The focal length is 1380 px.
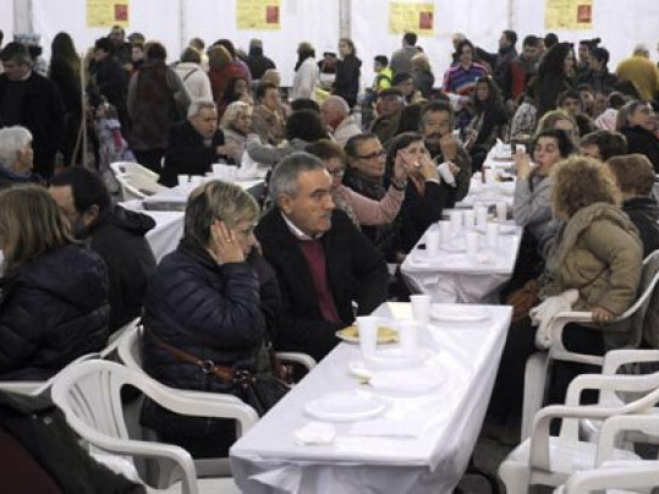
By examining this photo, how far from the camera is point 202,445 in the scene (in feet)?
13.6

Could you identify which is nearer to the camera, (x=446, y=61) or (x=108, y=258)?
(x=108, y=258)

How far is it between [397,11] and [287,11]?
4.96ft

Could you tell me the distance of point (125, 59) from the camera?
1566cm

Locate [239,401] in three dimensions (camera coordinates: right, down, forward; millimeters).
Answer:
(-261, 446, 3975)

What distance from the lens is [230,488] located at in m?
3.86

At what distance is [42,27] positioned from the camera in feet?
61.3

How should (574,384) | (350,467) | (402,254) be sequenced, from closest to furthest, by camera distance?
(350,467) < (574,384) < (402,254)

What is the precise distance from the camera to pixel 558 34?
18.1 m

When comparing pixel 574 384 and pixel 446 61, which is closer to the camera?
pixel 574 384

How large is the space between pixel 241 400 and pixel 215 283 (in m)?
0.38

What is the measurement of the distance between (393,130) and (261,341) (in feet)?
20.0

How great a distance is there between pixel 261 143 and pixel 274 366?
518cm

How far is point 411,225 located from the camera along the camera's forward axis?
7.35 m

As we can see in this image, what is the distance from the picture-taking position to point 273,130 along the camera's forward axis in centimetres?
1067

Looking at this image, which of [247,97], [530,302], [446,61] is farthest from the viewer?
[446,61]

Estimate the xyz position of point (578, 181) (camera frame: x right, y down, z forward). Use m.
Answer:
(1.04, -0.27, 5.74)

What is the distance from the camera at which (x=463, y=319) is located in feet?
15.5

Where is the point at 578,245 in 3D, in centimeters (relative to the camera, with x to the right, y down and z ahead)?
(100, -1, 555)

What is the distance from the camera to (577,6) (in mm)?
17974

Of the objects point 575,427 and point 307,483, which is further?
point 575,427

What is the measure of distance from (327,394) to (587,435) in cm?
115

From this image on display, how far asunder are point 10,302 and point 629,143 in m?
6.57
